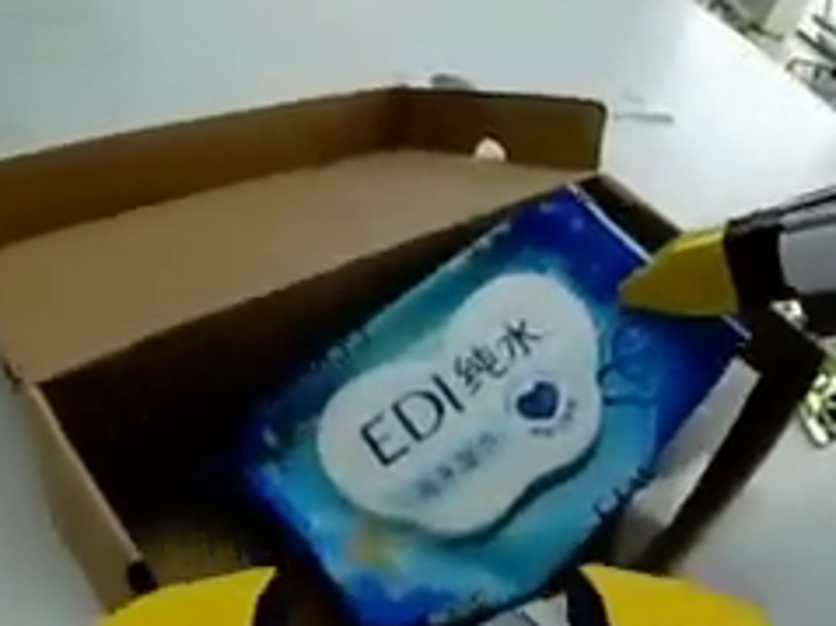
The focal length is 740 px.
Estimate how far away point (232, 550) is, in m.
0.251
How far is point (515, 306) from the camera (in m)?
0.259
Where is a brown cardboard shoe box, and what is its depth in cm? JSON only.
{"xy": [166, 274], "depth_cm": 26.2}
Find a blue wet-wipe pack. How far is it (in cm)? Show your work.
Pixel: (473, 431)
Opposite edges: (403, 298), (591, 533)
Size in pixels = sqrt((591 - 403)^2 + (533 - 298)^2) = 301 px
True size ≈ 10.2 cm
Depth = focal length * true size / size in pixels = 740 * 10.2 / 301 = 25.1 cm
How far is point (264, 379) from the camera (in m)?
0.263
